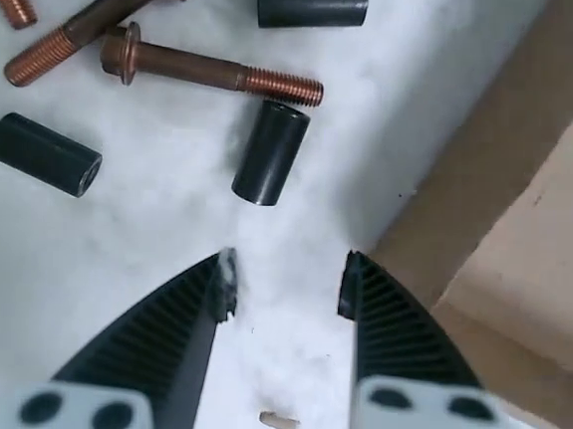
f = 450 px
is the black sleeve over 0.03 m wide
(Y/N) N.
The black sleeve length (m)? 0.035
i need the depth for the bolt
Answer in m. 0.150
